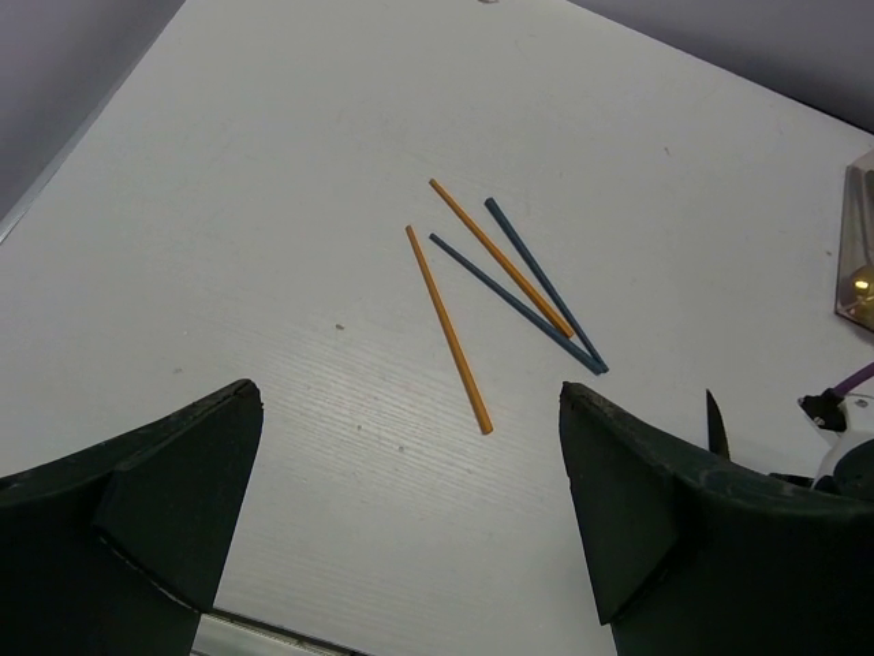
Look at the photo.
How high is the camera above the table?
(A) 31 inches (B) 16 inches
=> (B)
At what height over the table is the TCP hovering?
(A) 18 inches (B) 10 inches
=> (B)
